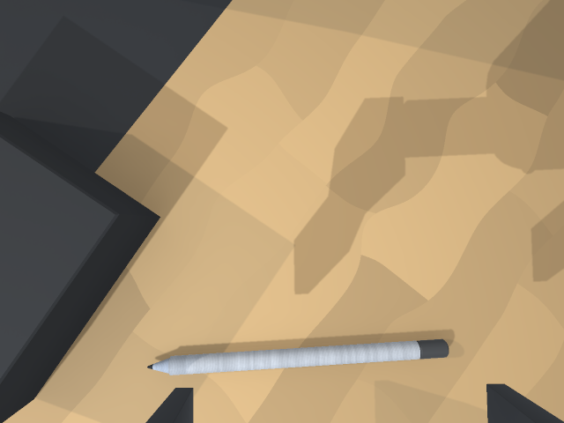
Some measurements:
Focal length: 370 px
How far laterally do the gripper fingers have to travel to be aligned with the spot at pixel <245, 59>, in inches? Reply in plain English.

The side offset from the fingertips to the spot at pixel <245, 59> works out to 1.5in left.

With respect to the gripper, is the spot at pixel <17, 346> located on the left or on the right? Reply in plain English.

With the gripper as reference, the spot at pixel <17, 346> sits to the left.

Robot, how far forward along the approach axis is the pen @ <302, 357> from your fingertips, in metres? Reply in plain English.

Moving straight along its axis, the tool tip reaches the level of the pen @ <302, 357> after 0.053m.

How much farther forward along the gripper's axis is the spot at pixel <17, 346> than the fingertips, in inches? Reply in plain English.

Projected onto the approach axis, the distance from the fingertips to the spot at pixel <17, 346> comes to 0.2in.

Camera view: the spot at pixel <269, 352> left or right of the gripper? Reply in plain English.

The lateral correction needed for the spot at pixel <269, 352> is to the left.

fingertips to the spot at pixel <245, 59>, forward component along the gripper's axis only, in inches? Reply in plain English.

The spot at pixel <245, 59> lies ahead of the gripper tips, along the gripper axis, by 2.4in.

